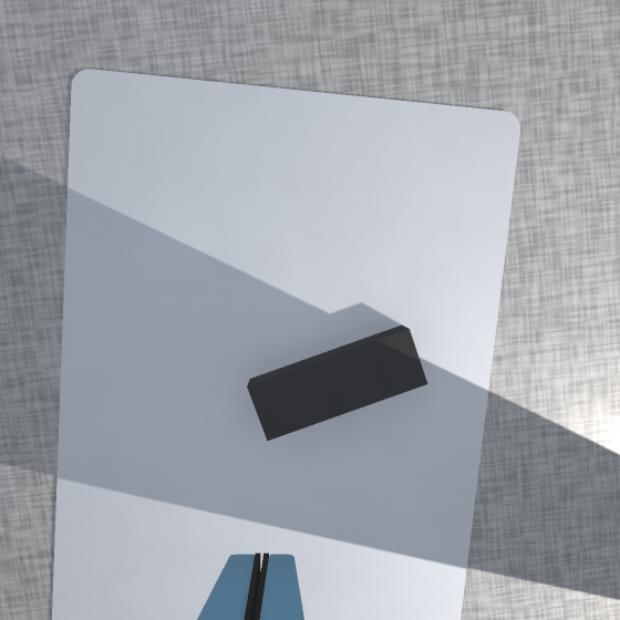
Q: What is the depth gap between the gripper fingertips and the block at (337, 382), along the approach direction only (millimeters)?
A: about 164 millimeters
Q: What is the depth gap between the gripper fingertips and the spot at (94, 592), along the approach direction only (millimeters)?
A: about 173 millimeters
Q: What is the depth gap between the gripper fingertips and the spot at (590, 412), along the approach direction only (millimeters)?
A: about 189 millimeters
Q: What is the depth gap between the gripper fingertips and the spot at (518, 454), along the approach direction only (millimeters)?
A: about 186 millimeters
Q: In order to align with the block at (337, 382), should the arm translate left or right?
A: right
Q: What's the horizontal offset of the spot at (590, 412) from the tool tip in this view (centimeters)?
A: 19.0 centimeters right
